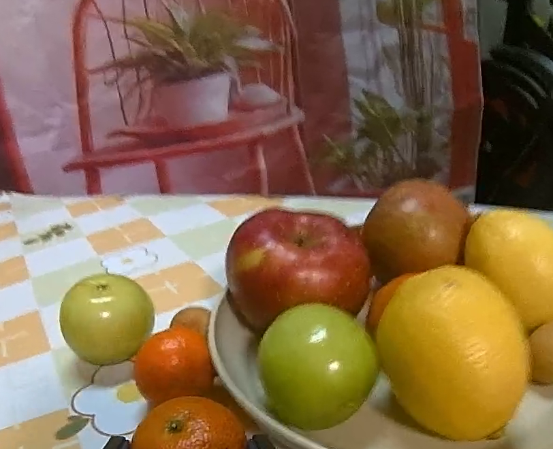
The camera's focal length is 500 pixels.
What depth does the camera see the spot at x=396, y=347 at, in centimeters?
Estimated at 18.2 cm.

What depth does the camera see the spot at x=478, y=188 at, in centimeters?
Estimated at 139.4 cm.

What depth does the camera see the spot at x=235, y=394 at, in centimeters?
Estimated at 18.6 cm.

What depth does the camera see the spot at x=529, y=343 at, in centimeters?
Estimated at 21.4 cm.

What depth does the camera see the spot at x=257, y=43 at, in centimeters?
Estimated at 95.2 cm.

What depth does the camera see the spot at x=311, y=78 at, in centimeters?
Estimated at 102.8 cm.

